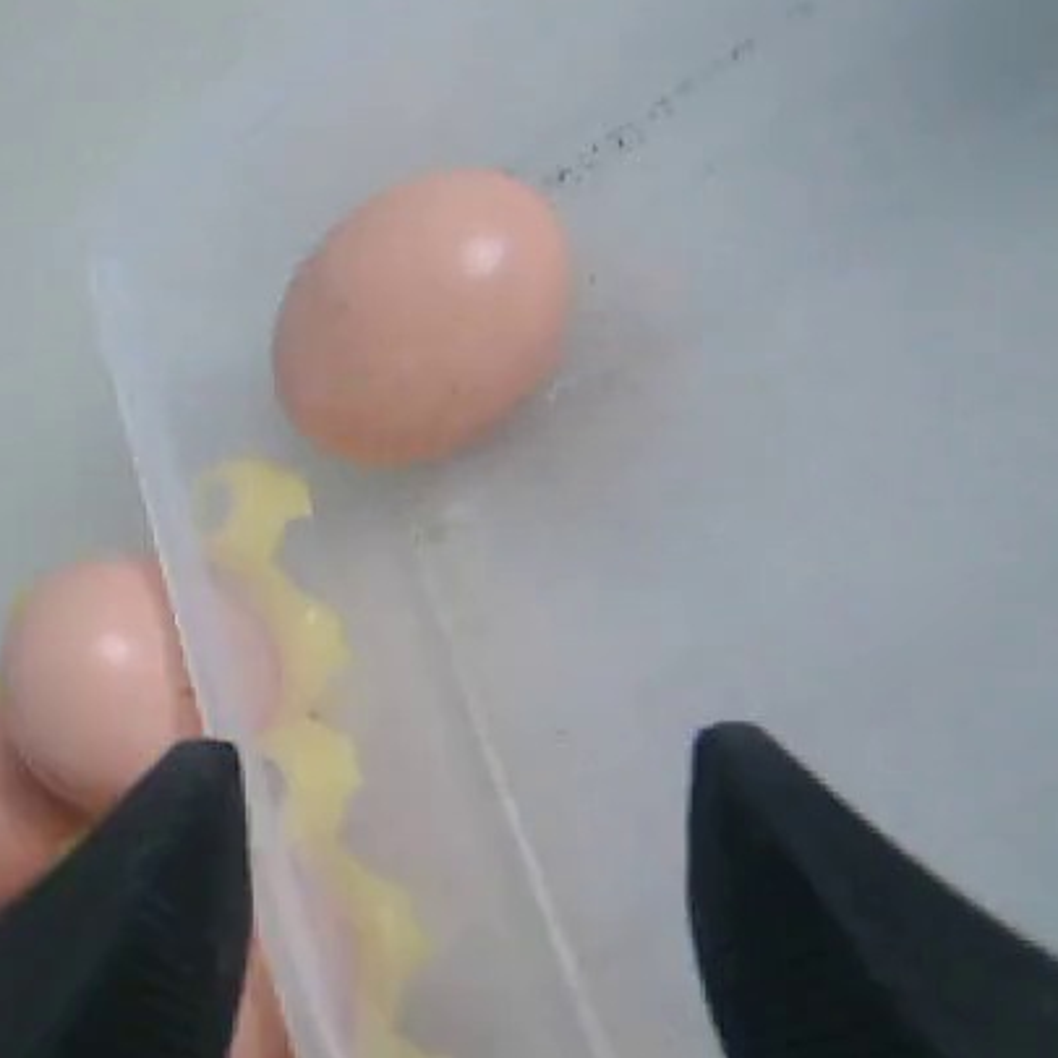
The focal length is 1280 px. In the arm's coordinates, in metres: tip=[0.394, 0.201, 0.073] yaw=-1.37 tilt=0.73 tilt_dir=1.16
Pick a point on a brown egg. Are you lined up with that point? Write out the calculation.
Brown egg: pixel (427, 317)
Where the gripper would land if it went straight down: (814, 717)
Error right in the picture: about -0.047 m
Error up in the picture: about 0.060 m
Picture right, in the arm's axes = (cos(yaw), sin(yaw)) = (cos(-1.37), sin(-1.37)) = (0.199, -0.980)
Picture up, in the arm's axes = (-sin(yaw), cos(yaw)) = (0.980, 0.199)
Move = error right * picture right + error up * picture up = -0.047 * (0.199, -0.980) + 0.060 * (0.980, 0.199) = (0.049, 0.058) m
New position = tip + move = (0.394, 0.201) + (0.049, 0.058) = (0.443, 0.259) m
Length of the move = sqrt(0.049^2 + 0.058^2) = 0.076 m
Lined up (within 0.02 m)? 0.076 >= 0.02, so no
